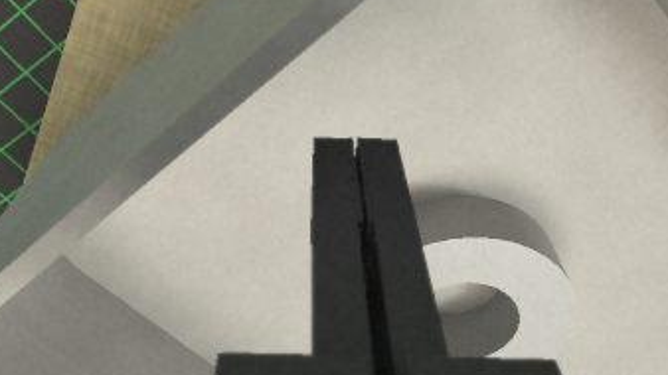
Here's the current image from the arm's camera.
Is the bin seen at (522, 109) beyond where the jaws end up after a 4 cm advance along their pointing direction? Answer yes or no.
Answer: yes
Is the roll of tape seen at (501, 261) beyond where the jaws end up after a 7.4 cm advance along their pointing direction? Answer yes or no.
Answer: no
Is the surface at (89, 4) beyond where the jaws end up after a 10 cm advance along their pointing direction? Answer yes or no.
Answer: no
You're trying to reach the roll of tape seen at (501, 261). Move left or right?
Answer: right
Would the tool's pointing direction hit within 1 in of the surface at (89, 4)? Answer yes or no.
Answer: no
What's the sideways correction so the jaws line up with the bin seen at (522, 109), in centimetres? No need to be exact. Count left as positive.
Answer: -5
